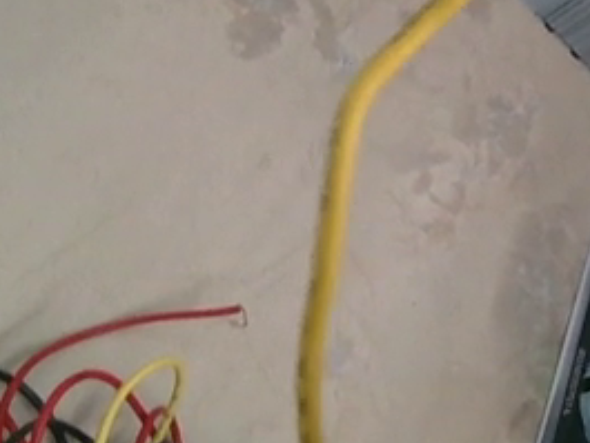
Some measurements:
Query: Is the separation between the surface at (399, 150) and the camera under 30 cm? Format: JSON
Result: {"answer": false}
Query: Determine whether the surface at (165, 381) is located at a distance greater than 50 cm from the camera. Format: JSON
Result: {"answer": false}
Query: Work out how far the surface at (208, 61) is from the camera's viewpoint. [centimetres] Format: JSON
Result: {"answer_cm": 41.3}
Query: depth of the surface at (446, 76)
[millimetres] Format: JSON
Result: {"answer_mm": 509}
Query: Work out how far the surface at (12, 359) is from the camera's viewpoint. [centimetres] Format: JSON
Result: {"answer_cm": 31.9}
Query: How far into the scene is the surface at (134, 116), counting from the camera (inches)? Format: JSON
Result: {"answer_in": 15.0}
